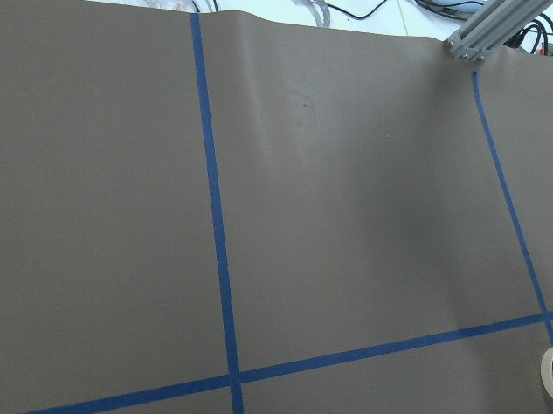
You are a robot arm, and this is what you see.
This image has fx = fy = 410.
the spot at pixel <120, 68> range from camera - 16.7 in
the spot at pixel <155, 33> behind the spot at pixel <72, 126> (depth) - 2.3 in
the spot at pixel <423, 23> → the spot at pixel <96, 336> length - 29.8 in
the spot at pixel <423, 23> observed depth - 30.2 in
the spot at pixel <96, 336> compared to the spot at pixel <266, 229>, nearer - The spot at pixel <96, 336>
